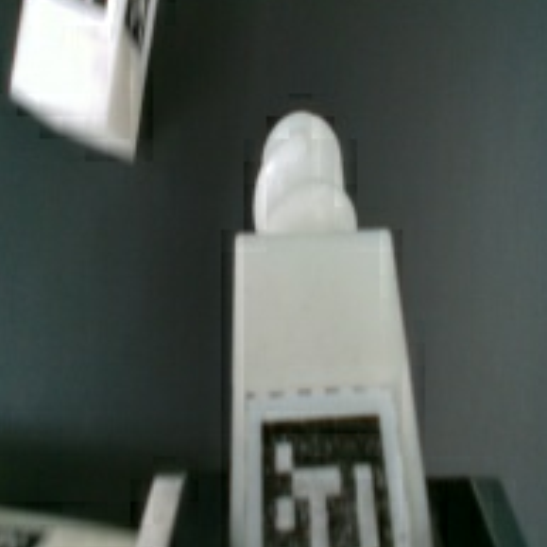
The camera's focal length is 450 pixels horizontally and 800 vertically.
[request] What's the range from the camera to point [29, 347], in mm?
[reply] 169
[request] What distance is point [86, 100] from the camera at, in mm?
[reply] 142
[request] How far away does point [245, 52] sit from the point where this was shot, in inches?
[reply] 6.8
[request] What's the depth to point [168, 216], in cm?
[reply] 17.2
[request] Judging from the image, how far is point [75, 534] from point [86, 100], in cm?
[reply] 8.8
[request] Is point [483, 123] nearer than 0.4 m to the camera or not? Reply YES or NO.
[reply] YES
